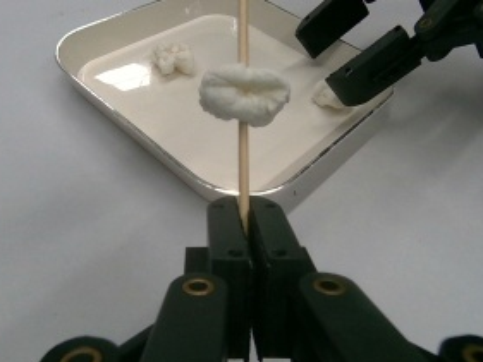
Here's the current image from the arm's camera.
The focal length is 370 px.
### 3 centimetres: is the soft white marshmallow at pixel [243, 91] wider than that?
No

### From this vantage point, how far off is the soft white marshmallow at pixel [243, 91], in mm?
91 millimetres

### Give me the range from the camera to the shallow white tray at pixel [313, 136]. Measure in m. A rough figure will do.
0.20 metres

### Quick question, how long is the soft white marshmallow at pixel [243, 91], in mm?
21 millimetres

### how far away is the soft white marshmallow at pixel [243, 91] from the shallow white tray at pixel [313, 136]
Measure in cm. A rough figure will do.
12 centimetres

